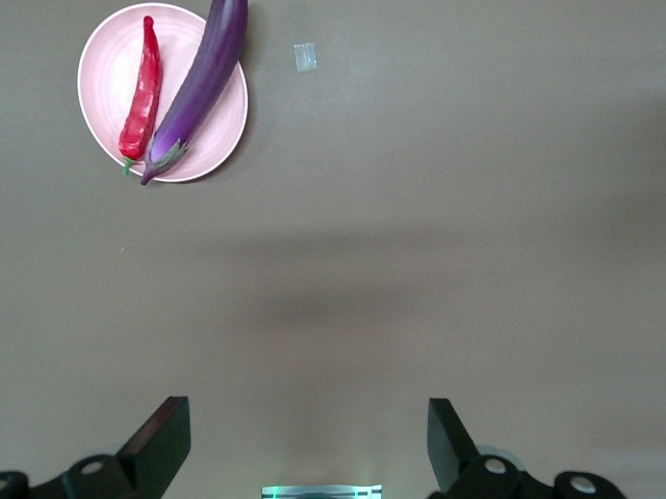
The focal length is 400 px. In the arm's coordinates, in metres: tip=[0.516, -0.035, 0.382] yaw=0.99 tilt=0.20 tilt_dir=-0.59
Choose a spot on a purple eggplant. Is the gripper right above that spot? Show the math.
Purple eggplant: at (215, 59)
Going straight down, the gripper lands at: (328, 217)
Offset right in the image ≈ -0.118 m
Offset up in the image ≈ 0.187 m
Image right, in the arm's axes = (cos(yaw), sin(yaw)) = (cos(0.99), sin(0.99)) = (0.549, 0.836)
Image up, in the arm's axes = (-sin(yaw), cos(yaw)) = (-0.836, 0.549)
Move = offset right * image right + offset up * image up = -0.118 * (0.549, 0.836) + 0.187 * (-0.836, 0.549) = (-0.221, 0.004) m
Goal = tip + move = (0.516, -0.035) + (-0.221, 0.004) = (0.295, -0.031) m
Length of the move = sqrt((-0.221)^2 + 0.004^2) = 0.221 m
Lined up (within 0.02 m)? 0.221 >= 0.02, so no
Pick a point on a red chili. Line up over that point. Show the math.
Red chili: at (139, 124)
Going straight down, the gripper lands at: (328, 217)
Offset right in the image ≈ -0.222 m
Offset up in the image ≈ 0.123 m
Image right, in the arm's axes = (cos(yaw), sin(yaw)) = (cos(0.99), sin(0.99)) = (0.549, 0.836)
Image up, in the arm's axes = (-sin(yaw), cos(yaw)) = (-0.836, 0.549)
Move = offset right * image right + offset up * image up = -0.222 * (0.549, 0.836) + 0.123 * (-0.836, 0.549) = (-0.225, -0.118) m
Goal = tip + move = (0.516, -0.035) + (-0.225, -0.118) = (0.291, -0.153) m
Length of the move = sqrt((-0.225)^2 + (-0.118)^2) = 0.254 m
Lined up before the move (within 0.02 m)? 0.254 >= 0.02, so no
